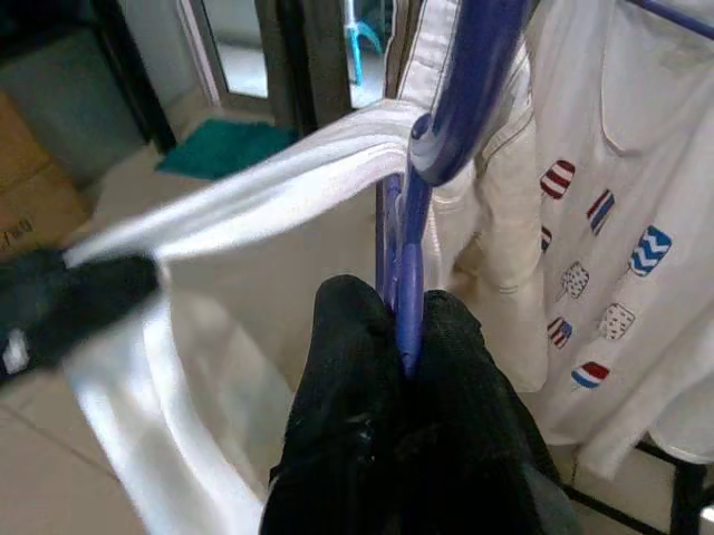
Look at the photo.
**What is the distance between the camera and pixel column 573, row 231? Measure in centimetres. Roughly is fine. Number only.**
49

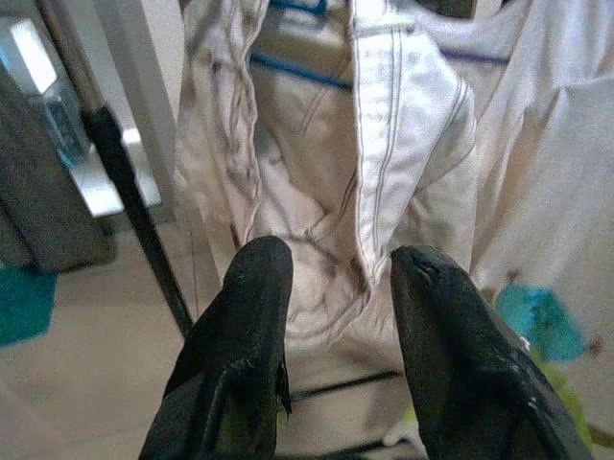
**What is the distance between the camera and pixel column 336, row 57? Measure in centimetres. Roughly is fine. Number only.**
30

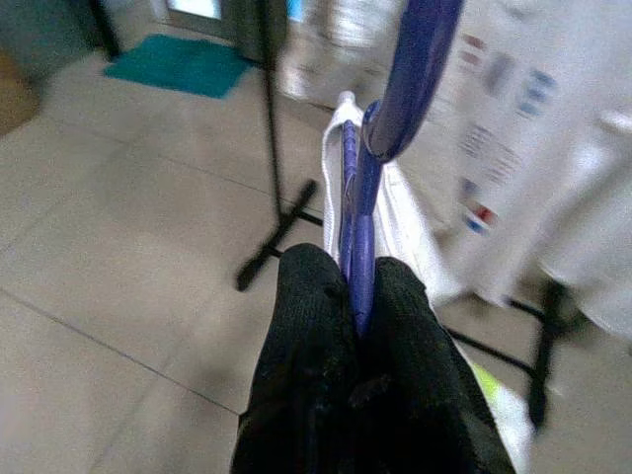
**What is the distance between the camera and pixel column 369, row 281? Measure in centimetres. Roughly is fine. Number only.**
8

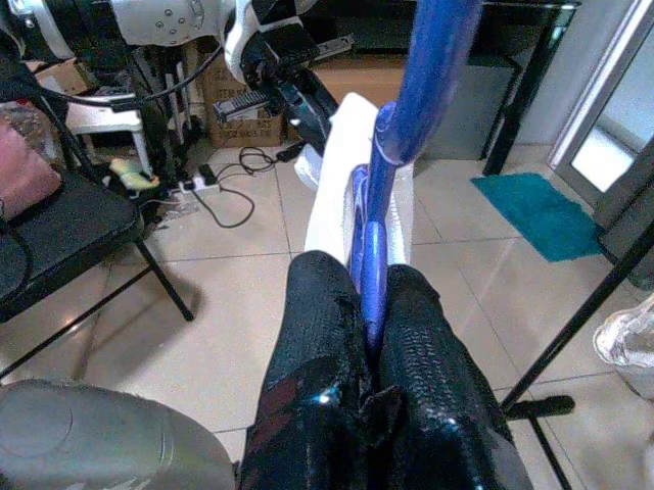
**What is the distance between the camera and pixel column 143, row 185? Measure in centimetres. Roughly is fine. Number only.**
135

